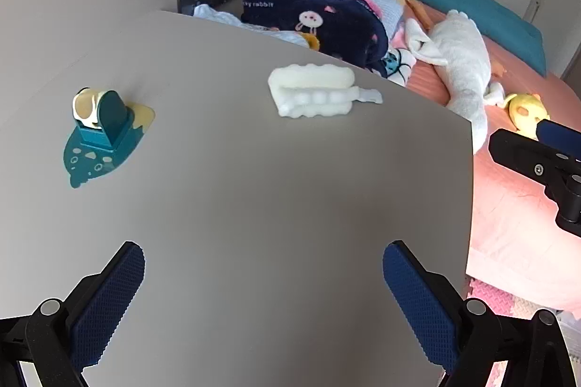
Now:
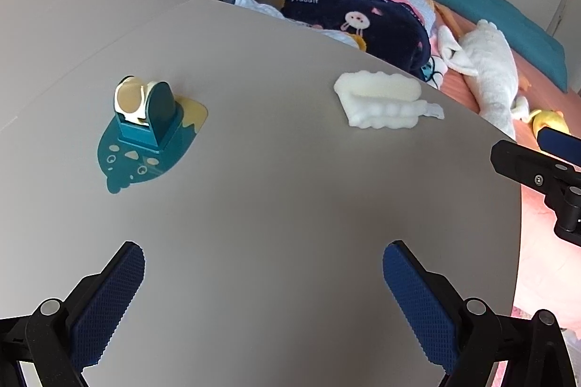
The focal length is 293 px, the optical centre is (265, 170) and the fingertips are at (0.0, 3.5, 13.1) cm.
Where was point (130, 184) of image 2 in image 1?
[88, 179]
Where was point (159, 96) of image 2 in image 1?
[109, 103]
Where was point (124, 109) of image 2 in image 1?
[81, 116]
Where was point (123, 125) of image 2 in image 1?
[83, 130]
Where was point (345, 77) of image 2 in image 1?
[276, 72]
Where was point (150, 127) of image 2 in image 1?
[103, 130]
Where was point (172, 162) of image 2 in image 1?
[121, 160]
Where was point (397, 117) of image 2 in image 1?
[328, 104]
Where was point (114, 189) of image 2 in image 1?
[76, 184]
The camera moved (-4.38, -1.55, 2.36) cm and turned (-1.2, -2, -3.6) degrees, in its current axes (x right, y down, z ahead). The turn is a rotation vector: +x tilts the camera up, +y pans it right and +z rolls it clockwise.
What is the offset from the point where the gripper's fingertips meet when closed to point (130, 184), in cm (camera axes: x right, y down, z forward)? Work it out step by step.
Same point in image 1: (88, 179)
Lens distortion: too large to triangulate
Depth by eye ≈ 19.6 cm
Right of the camera ≈ -9.7 cm
Down from the camera ≈ 1.0 cm
Offset = (right, down, depth) − fingertips = (-9.7, 1.0, 19.6) − (0.0, 3.5, 13.1) = (-9.7, -2.5, 6.5) cm
Is that point where the fingertips would close? no
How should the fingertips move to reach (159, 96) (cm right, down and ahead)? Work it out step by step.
Same point in image 1: (109, 103)
Lens distortion: too large to triangulate
Depth by eye ≈ 19.7 cm
Right of the camera ≈ -7.6 cm
Down from the camera ≈ -5.3 cm
Offset = (right, down, depth) − fingertips = (-7.6, -5.3, 19.7) − (0.0, 3.5, 13.1) = (-7.6, -8.8, 6.6) cm
Is that point where the fingertips would close? no
